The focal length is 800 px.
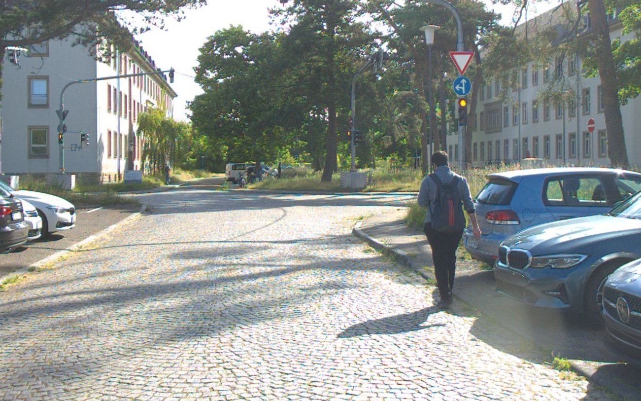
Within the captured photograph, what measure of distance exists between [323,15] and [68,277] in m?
41.2

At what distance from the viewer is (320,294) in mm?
9634

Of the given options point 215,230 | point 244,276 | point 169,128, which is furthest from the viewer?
point 169,128

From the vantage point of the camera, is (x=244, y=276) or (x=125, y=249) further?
(x=125, y=249)

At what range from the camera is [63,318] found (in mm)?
8103

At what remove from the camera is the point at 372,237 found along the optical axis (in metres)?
16.7

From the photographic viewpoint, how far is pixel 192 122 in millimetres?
66022

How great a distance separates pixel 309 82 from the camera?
168 feet

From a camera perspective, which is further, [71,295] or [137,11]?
[137,11]

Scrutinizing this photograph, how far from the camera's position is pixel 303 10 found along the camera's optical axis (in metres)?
54.5

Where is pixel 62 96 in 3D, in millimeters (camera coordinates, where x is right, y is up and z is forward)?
(-15763, 5998, 47783)

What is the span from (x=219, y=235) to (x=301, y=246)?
9.64ft

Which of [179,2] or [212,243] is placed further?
[179,2]

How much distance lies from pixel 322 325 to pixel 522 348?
1.87m

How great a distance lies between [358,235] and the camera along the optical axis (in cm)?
1839

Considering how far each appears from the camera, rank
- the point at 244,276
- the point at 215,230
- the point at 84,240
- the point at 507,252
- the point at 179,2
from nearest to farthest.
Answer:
the point at 507,252 → the point at 244,276 → the point at 84,240 → the point at 215,230 → the point at 179,2

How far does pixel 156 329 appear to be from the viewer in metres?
7.44

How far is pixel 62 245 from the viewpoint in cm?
1608

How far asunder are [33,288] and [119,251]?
4.14 metres

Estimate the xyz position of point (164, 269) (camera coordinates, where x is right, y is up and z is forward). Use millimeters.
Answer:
(-2345, -988, 11901)

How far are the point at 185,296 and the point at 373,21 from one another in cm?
4092

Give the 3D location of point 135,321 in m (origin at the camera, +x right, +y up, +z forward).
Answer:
(-1.82, -1.14, 7.82)

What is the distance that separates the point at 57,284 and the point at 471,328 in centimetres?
568
